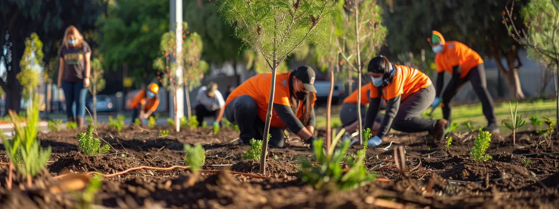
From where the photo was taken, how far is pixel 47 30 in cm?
1579

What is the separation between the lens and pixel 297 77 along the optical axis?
5441 millimetres

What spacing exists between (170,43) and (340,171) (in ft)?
26.3

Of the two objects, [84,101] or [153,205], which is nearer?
[153,205]

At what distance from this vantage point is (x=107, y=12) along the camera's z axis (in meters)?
20.8

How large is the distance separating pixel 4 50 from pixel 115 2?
45.3 feet

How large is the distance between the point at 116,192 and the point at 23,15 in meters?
14.6

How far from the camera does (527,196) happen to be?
8.27 feet

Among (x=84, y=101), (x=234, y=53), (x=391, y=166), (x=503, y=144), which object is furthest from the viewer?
(x=234, y=53)

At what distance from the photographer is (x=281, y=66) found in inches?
486

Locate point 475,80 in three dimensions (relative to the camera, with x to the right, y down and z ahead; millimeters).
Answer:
(2809, -346, 7238)

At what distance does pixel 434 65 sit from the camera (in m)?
15.5

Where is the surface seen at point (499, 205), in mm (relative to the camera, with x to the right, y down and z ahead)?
(891, 410, 2049)

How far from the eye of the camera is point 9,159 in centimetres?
452

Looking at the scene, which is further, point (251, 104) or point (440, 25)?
point (440, 25)

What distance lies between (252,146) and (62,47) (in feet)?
18.8

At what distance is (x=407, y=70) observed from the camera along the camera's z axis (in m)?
6.36

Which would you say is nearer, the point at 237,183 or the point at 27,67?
the point at 237,183

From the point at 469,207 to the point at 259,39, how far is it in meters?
2.13

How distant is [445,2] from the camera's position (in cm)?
1575

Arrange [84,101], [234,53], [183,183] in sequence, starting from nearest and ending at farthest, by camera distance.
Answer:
[183,183], [84,101], [234,53]

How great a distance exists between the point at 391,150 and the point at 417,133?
3154 millimetres

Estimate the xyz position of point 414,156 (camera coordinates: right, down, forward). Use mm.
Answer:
(1248, 486, 4680)
